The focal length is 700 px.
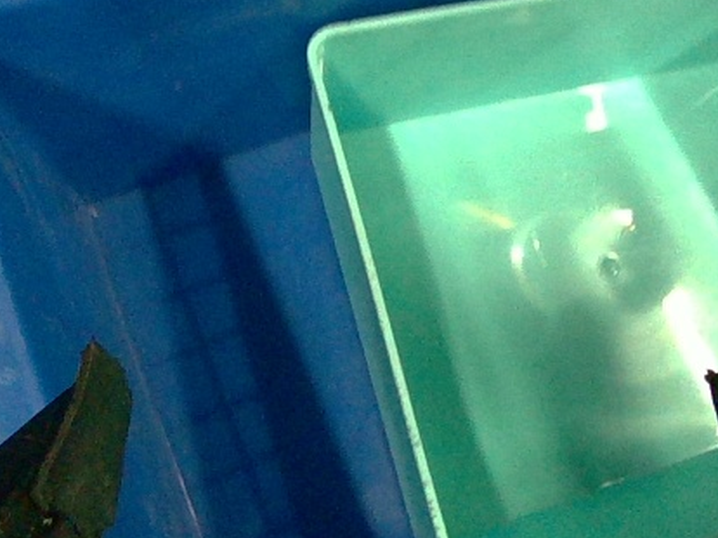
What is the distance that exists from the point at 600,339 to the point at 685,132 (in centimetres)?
14.8

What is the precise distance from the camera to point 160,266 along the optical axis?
14.85 inches

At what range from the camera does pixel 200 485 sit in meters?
0.36

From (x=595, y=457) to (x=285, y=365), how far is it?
17.1 centimetres

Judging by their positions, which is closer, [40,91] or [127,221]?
[40,91]

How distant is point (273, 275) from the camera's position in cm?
38.2

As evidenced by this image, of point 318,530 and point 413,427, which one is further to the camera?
point 318,530

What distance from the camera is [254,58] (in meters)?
0.30

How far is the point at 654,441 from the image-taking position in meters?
0.38

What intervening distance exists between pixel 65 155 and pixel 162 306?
0.10 metres

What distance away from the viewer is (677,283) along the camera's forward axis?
0.41 meters

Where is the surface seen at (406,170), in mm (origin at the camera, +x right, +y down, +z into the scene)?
(27, -56, 397)

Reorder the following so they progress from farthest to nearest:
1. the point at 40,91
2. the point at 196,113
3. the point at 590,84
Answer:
the point at 590,84 → the point at 196,113 → the point at 40,91

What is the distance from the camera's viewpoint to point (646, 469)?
1.244 ft

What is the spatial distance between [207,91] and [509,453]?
0.24 metres

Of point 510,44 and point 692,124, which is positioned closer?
point 510,44

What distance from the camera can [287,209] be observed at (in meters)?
0.39

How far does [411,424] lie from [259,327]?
13.5 centimetres

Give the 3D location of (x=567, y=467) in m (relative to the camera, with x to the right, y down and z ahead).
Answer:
(0.110, 0.104, 0.374)

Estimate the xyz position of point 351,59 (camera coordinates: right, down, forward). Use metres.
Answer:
(-0.003, -0.095, 0.315)

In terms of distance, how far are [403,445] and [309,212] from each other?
147 mm

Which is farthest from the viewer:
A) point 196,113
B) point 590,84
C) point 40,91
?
point 590,84

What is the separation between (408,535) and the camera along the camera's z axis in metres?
0.36
